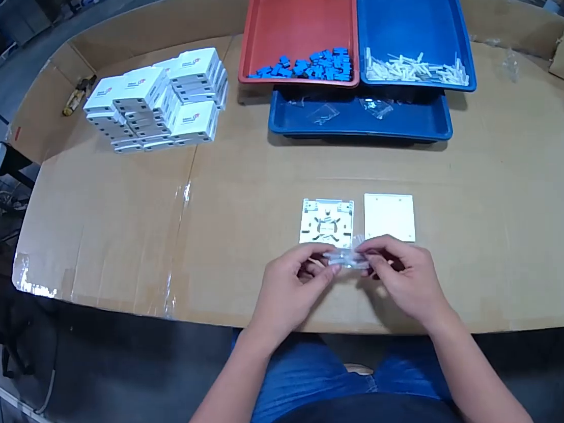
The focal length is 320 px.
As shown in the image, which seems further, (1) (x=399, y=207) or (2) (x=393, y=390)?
(1) (x=399, y=207)

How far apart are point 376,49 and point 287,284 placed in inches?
20.47

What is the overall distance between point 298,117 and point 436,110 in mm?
285

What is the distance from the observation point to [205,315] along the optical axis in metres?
0.504

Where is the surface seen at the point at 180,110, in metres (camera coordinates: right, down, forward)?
(-0.227, -0.229, 0.654)

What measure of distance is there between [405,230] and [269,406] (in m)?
0.367

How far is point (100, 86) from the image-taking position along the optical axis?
1.840ft

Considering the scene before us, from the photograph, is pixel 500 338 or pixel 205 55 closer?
pixel 205 55

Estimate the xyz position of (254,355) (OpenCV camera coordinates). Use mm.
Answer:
(-36, 173, 353)

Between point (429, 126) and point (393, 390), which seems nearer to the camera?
point (393, 390)

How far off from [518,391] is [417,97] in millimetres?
1228

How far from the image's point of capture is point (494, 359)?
2.776 ft

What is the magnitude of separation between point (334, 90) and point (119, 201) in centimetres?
51.7

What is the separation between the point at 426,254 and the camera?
364 millimetres

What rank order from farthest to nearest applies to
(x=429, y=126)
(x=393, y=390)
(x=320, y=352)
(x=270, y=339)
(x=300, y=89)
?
(x=300, y=89) → (x=429, y=126) → (x=320, y=352) → (x=393, y=390) → (x=270, y=339)

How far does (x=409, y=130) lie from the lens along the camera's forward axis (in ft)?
1.898

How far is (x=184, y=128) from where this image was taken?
2.068 ft

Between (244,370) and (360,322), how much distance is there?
0.674ft

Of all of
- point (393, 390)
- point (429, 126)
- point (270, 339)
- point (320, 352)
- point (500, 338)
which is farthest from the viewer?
point (500, 338)

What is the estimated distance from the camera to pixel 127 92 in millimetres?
532

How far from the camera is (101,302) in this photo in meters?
0.550

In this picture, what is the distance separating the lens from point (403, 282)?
1.171 feet

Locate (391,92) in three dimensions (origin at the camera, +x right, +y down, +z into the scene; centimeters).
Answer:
(22.6, -25.9, 60.5)
